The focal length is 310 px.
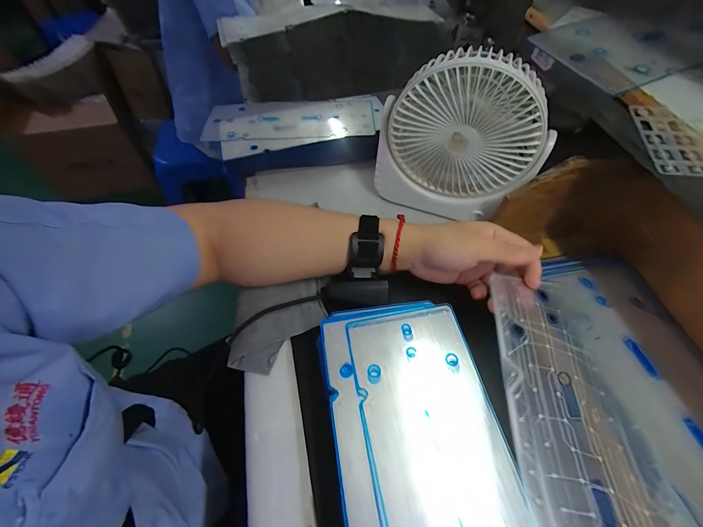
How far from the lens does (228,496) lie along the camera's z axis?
1.451 ft

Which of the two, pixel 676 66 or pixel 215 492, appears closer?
pixel 676 66

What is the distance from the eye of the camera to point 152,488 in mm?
360

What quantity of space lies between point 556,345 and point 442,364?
97 mm

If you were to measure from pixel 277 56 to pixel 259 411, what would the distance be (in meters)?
0.580

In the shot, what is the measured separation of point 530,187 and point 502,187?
4.1 centimetres

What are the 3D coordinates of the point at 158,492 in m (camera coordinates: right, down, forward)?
(-0.225, 0.268, 0.362)

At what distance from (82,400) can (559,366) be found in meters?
0.378

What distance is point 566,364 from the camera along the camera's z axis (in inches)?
10.20

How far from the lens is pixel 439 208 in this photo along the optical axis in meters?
0.440

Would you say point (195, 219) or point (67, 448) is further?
point (195, 219)

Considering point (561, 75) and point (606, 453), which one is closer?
point (606, 453)

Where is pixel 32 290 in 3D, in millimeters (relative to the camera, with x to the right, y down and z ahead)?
(-205, 17, 199)

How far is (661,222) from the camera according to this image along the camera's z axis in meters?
0.325

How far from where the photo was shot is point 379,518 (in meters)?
0.227

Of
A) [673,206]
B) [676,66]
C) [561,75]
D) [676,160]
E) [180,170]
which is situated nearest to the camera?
[676,160]

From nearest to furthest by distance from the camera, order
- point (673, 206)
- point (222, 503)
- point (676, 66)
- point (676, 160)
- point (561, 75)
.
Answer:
point (676, 160) → point (676, 66) → point (673, 206) → point (222, 503) → point (561, 75)

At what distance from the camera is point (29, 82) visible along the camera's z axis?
4.037ft

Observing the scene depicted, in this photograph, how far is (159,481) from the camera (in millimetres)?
372

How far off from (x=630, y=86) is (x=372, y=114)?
14.21 inches

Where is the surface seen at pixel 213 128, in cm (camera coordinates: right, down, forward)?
(-23.0, -22.6, 51.6)

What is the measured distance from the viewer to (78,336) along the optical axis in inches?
9.22

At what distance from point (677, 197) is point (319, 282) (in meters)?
0.378
